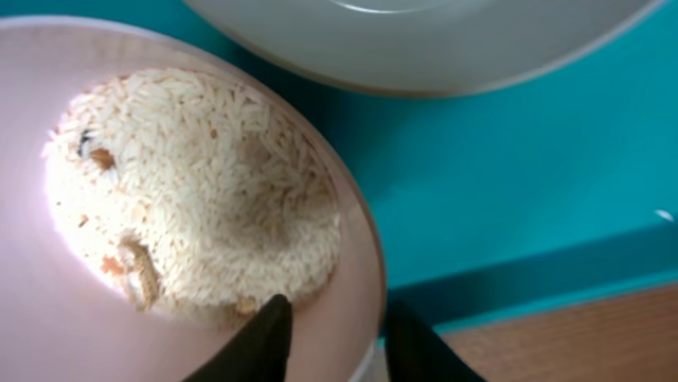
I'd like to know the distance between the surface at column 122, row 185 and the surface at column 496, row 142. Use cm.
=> 13.1 cm
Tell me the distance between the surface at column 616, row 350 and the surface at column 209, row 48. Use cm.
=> 21.6 cm
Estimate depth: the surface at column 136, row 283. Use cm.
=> 13.1 cm
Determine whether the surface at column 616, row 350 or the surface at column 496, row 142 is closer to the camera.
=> the surface at column 496, row 142
